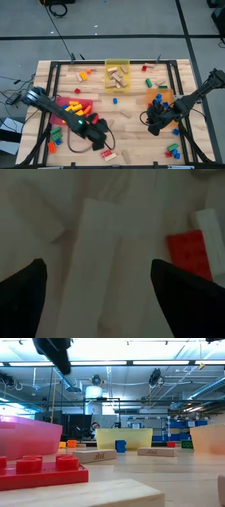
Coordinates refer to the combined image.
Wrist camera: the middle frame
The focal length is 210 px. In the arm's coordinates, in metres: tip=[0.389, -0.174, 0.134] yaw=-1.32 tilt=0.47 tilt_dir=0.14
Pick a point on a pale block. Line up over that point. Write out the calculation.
Pale block: at (211, 239)
Going straight down, the gripper lands at: (86, 263)
Error right in the picture: about 0.137 m
Error up in the picture: about 0.026 m
Picture right, in the arm's axes = (cos(yaw), sin(yaw)) = (cos(-1.32), sin(-1.32)) = (0.248, -0.969)
Picture up, in the arm's axes = (-sin(yaw), cos(yaw)) = (0.969, 0.248)
Move = error right * picture right + error up * picture up = 0.137 * (0.248, -0.969) + 0.026 * (0.969, 0.248) = (0.059, -0.126) m
New position = tip + move = (0.389, -0.174) + (0.059, -0.126) = (0.448, -0.300) m
Distance to move = sqrt(0.059^2 + (-0.126)^2) = 0.139 m
Already lined up (within 0.02 m)? 0.139 >= 0.02, so no
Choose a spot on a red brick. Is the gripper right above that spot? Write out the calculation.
Red brick: at (189, 254)
Going straight down, the gripper lands at: (86, 263)
Error right in the picture: about 0.111 m
Error up in the picture: about 0.010 m
Picture right, in the arm's axes = (cos(yaw), sin(yaw)) = (cos(-1.32), sin(-1.32)) = (0.248, -0.969)
Picture up, in the arm's axes = (-sin(yaw), cos(yaw)) = (0.969, 0.248)
Move = error right * picture right + error up * picture up = 0.111 * (0.248, -0.969) + 0.010 * (0.969, 0.248) = (0.037, -0.105) m
New position = tip + move = (0.389, -0.174) + (0.037, -0.105) = (0.426, -0.279) m
Distance to move = sqrt(0.037^2 + (-0.105)^2) = 0.111 m
Lined up (within 0.02 m)? 0.111 >= 0.02, so no
